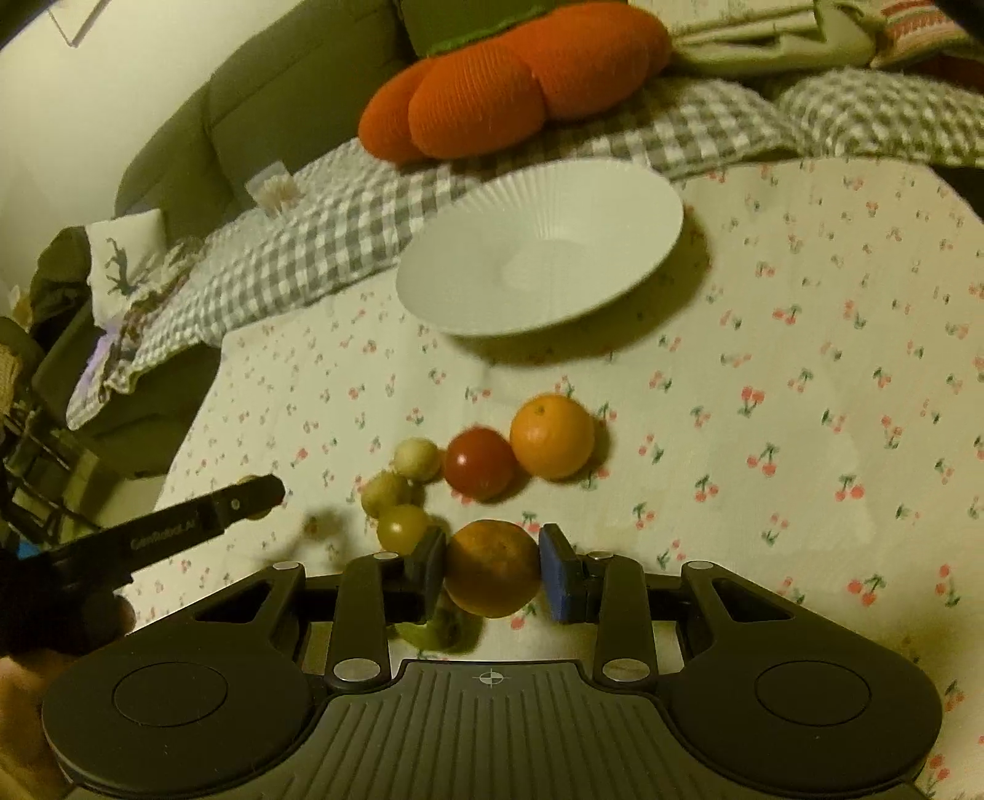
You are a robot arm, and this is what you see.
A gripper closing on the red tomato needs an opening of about 1.4 inches.
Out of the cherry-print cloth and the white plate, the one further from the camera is the white plate.
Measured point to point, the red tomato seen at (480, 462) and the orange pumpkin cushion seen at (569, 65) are 13.0 inches apart.
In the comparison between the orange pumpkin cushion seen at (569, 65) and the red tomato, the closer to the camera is the red tomato.
